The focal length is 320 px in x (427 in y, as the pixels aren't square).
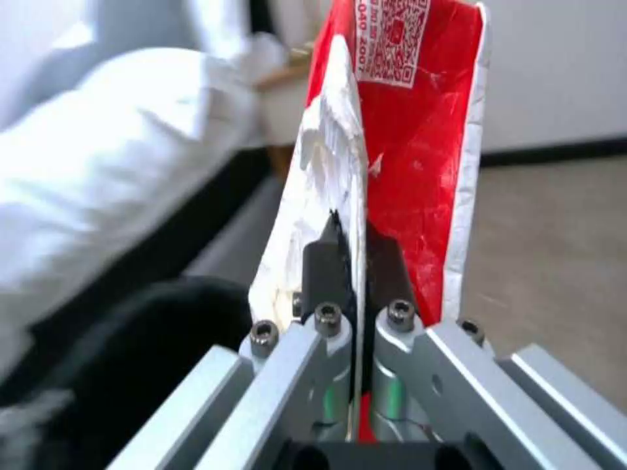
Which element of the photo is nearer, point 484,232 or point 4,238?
point 4,238

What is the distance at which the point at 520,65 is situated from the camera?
904 millimetres

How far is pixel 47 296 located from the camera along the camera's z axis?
1.993 ft

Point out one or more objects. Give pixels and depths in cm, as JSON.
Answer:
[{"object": "red-white wrapper", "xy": [399, 136], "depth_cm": 15.9}]

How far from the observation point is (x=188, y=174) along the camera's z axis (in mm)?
846

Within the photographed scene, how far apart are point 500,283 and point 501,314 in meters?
0.075

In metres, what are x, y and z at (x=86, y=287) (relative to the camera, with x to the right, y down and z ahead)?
(-0.490, 0.084, 0.680)

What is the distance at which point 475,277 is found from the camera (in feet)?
2.501

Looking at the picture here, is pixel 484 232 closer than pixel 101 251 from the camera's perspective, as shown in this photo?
No

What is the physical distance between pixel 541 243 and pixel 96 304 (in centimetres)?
103.9

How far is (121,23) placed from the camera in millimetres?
973

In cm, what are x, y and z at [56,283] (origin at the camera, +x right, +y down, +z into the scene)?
(-50.4, 7.0, 61.8)

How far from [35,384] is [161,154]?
0.436 meters

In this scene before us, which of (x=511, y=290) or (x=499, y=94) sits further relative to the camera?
(x=499, y=94)

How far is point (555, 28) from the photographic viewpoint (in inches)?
32.89

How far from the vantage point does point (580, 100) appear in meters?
0.866

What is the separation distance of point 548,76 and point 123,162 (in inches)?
43.95

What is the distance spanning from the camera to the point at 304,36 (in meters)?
1.218
